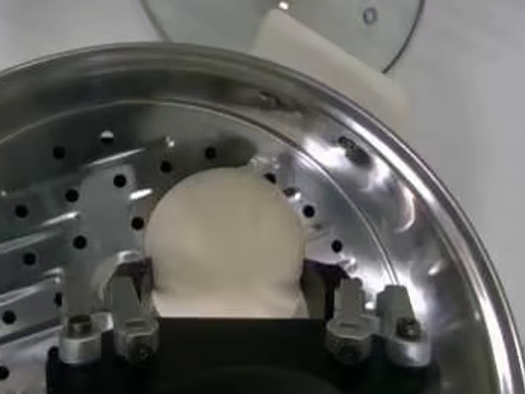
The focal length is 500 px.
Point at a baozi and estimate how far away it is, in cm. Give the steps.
Pixel: (223, 241)
Edges: (144, 240), (304, 243)
Size in pixels = sqrt((304 - 144)**2 + (243 - 240)**2) = 160 px
True size ~ 7.8 cm
Distance = focal length * true size / size in pixels = 500 * 7.8 / 160 = 24.4 cm
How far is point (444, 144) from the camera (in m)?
0.459
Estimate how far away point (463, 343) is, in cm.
23.7
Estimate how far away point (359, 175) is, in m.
0.253
